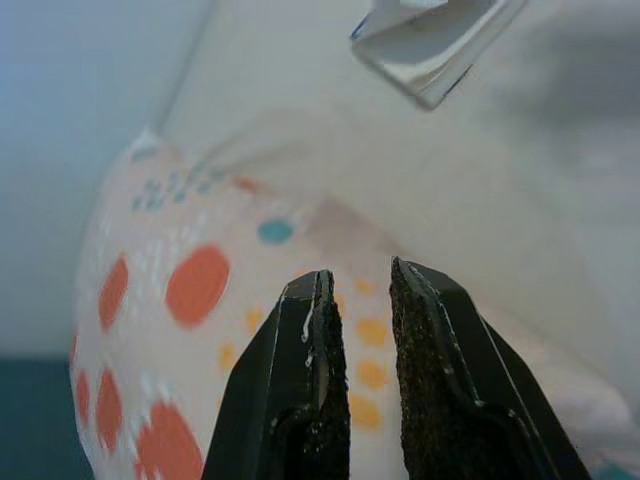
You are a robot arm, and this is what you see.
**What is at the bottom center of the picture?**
It is a pair of black gripper fingers.

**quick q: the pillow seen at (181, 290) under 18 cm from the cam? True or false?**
False.

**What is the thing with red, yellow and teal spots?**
It looks like a pillow or similar soft item in patterned fabric.

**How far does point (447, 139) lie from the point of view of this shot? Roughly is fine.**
35 cm.

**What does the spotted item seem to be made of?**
It seems to be made of fabric.

